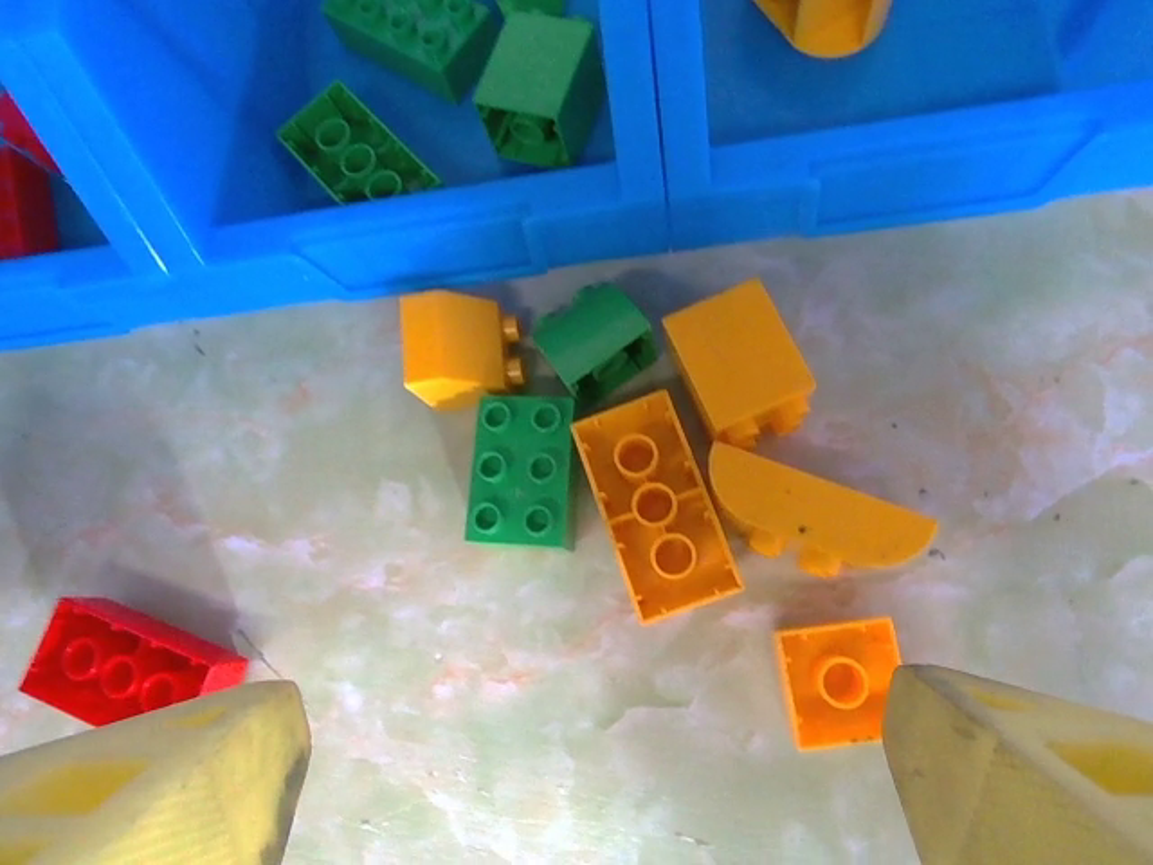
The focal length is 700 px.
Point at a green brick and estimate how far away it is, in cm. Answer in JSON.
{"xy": [537, 98], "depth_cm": 23.2}
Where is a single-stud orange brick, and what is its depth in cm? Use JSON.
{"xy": [838, 667], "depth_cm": 19.5}
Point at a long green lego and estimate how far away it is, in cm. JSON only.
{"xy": [523, 485], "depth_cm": 21.9}
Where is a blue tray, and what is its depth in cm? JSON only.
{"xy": [950, 130], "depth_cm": 18.5}
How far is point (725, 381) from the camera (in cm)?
20.5
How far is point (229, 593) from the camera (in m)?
0.247
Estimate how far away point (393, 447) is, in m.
0.250
